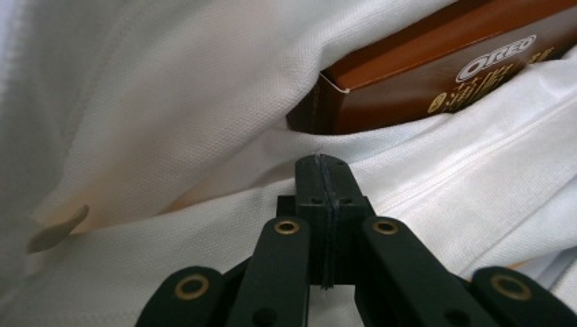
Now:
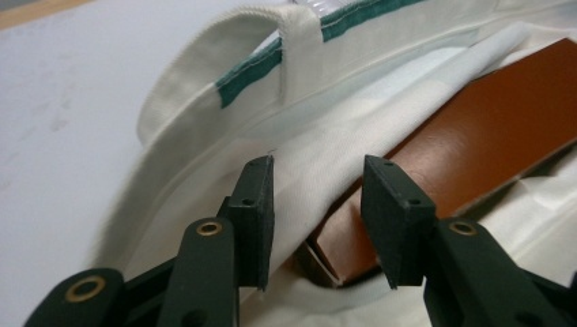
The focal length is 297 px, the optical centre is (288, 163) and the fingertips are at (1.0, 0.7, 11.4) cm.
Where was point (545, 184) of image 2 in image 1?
[552, 66]
